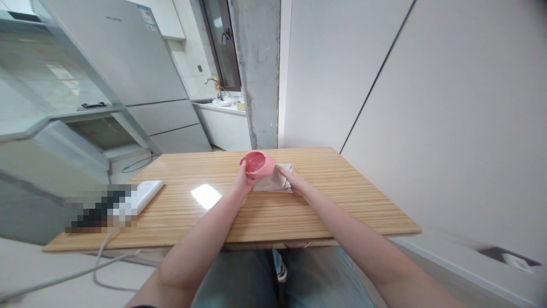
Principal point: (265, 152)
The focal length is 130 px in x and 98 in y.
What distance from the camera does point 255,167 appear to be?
0.46 m

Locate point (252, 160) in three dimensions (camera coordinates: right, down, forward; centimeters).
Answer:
(-4.4, 3.7, 45.7)

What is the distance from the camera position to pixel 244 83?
0.73m

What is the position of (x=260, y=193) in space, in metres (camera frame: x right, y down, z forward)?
(-0.014, 0.174, 0.425)

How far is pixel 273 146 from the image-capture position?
2.980 ft

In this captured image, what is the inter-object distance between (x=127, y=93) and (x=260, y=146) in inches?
46.78

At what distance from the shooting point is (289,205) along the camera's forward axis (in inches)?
14.96

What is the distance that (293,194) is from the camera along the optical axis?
413mm

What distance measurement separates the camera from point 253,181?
42.3 cm

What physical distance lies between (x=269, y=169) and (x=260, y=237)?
0.695 feet

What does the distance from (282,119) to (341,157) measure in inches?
15.95

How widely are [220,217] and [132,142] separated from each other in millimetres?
3122

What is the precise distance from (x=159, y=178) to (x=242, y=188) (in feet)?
1.18

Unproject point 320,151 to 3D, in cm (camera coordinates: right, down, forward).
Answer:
(27.4, -0.6, 65.0)

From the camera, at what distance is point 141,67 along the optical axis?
1022 mm

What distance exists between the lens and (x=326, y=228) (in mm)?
312

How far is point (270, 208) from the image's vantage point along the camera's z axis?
0.37 m
